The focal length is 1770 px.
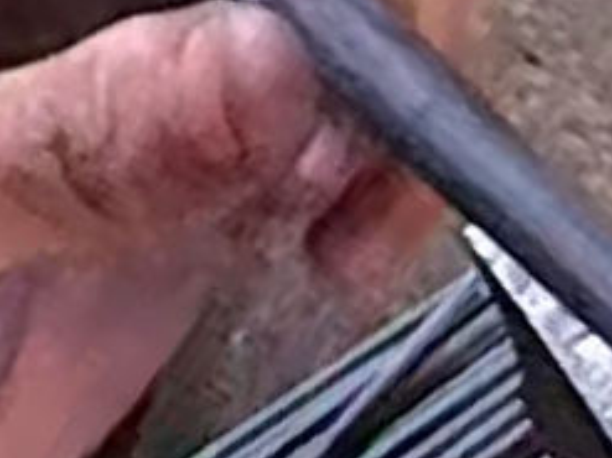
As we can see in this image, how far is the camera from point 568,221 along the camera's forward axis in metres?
0.197

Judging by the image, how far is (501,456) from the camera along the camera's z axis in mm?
1002

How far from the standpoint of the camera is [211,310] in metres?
1.064

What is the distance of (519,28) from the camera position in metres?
1.166

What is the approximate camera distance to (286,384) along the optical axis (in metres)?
1.045

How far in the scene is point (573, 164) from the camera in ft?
3.632

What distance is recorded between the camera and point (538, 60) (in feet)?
3.777

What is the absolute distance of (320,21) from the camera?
17.9 cm

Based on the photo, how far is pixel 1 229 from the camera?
19.7 centimetres
